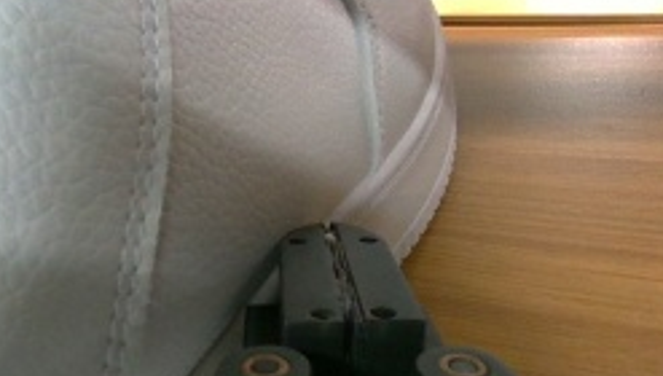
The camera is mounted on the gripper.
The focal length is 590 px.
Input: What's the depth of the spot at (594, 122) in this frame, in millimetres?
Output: 189 mm
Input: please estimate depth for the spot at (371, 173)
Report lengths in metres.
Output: 0.135 m
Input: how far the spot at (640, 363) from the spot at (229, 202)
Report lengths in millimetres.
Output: 91 mm
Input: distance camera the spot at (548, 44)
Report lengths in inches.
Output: 9.0 in
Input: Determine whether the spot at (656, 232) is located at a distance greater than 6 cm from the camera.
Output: yes
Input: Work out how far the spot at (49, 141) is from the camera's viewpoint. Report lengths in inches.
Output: 3.5 in
